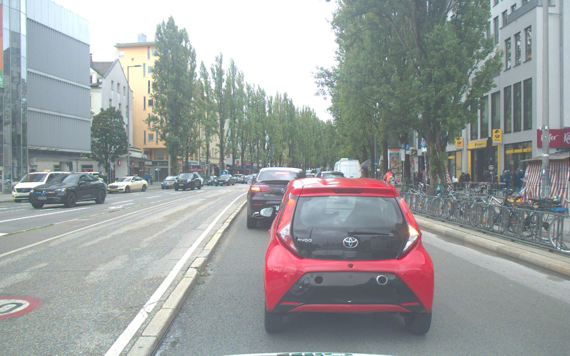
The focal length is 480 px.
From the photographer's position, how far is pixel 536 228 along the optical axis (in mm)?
10538

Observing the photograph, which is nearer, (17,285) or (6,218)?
(17,285)

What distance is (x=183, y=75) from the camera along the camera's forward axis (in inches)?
2958

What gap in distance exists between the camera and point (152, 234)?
1094 cm

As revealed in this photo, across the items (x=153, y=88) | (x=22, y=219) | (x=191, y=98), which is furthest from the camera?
(x=191, y=98)

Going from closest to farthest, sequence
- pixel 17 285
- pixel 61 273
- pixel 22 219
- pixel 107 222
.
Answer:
pixel 17 285, pixel 61 273, pixel 107 222, pixel 22 219

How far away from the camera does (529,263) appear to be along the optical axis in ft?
27.4

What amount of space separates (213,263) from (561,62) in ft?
110

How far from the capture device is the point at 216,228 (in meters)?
12.2

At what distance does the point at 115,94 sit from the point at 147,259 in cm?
7788

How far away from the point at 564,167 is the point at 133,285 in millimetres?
17345

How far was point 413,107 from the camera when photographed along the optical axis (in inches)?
1129

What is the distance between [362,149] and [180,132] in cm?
2997

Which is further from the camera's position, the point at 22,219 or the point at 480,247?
the point at 22,219

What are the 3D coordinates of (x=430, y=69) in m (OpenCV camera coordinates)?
(8.22, -5.89, 27.94)

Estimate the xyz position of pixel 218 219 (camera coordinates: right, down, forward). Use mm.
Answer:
(-2101, 1258, 14191)

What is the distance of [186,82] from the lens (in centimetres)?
7482

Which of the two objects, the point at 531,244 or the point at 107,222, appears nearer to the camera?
the point at 531,244

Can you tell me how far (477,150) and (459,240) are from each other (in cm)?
3438

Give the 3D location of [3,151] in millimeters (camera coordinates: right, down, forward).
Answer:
(-24196, -1900, 40530)

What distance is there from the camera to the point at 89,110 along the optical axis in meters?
62.0

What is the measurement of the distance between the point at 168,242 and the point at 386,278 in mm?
6395

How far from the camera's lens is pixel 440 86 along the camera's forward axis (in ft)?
89.6
